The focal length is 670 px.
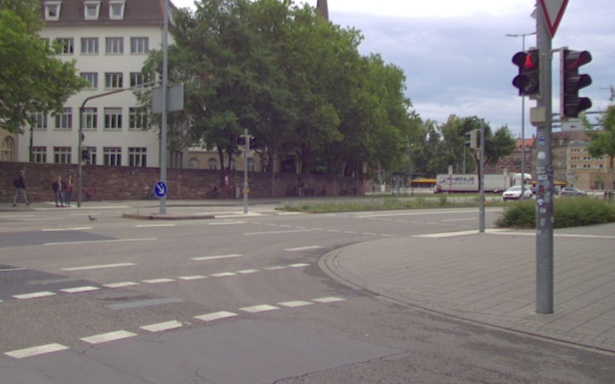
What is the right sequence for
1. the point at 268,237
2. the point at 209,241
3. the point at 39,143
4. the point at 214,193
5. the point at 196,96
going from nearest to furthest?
1. the point at 209,241
2. the point at 268,237
3. the point at 196,96
4. the point at 214,193
5. the point at 39,143

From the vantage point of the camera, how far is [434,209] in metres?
31.2

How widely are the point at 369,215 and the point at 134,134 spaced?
37463 mm

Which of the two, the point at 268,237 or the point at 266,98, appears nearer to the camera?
the point at 268,237

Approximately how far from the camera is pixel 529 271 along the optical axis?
10628 millimetres

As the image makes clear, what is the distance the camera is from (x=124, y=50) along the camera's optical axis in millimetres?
58287

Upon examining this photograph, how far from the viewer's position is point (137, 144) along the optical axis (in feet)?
192

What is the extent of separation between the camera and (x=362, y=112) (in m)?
59.4

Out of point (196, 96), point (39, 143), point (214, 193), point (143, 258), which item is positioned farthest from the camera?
point (39, 143)

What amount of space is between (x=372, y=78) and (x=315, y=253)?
58.7 metres

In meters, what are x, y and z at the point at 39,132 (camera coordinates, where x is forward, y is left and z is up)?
(58.61, 24.20, 5.20)

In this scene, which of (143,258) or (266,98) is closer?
(143,258)

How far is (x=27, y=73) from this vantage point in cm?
3503

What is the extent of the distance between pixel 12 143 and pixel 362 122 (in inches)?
1257

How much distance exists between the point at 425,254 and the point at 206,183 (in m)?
39.8

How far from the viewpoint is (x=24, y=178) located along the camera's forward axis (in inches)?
1471

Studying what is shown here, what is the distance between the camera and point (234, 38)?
2246 inches

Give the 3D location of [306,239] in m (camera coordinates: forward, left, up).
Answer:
(16.43, 0.05, -1.11)

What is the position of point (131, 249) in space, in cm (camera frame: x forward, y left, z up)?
(1312, 350, -110)

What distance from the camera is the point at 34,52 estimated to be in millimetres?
32029

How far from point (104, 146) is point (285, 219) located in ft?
131

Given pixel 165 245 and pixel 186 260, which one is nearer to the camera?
pixel 186 260

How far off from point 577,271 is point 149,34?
53.2 m
